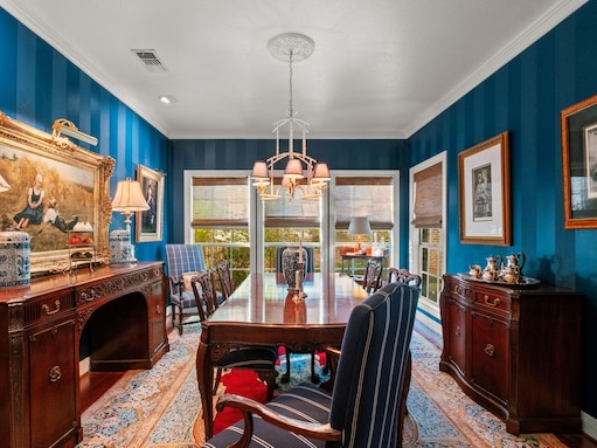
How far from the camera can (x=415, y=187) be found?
4.95m

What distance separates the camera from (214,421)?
218 cm

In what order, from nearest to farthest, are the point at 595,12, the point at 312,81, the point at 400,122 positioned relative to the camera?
the point at 595,12 → the point at 312,81 → the point at 400,122

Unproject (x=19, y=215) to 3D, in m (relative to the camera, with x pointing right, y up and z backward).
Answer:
(-1.92, 0.06, -2.17)

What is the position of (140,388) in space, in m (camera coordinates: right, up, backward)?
(-1.30, -1.36, -2.62)

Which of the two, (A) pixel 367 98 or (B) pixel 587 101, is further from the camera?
(A) pixel 367 98

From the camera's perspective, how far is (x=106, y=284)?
2.34 metres

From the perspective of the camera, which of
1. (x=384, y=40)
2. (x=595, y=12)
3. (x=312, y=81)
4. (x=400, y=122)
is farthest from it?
(x=400, y=122)

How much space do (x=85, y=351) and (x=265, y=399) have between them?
182 cm

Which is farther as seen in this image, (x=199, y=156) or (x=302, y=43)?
(x=199, y=156)

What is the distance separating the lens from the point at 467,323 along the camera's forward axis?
101 inches

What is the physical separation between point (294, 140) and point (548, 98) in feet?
11.2

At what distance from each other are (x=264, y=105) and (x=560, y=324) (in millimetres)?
3527

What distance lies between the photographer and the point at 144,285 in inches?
117

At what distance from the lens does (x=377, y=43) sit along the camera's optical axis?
2.72m

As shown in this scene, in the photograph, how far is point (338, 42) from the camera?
2.69 m

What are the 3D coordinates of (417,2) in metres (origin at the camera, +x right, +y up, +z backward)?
(0.80, 1.49, -2.24)

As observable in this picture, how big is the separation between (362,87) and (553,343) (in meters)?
2.83

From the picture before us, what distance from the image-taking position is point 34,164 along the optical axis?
7.61 ft

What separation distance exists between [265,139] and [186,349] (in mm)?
3316

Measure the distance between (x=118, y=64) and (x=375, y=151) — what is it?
3743 millimetres

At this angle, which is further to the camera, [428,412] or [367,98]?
[367,98]

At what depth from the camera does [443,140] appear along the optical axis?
406 cm
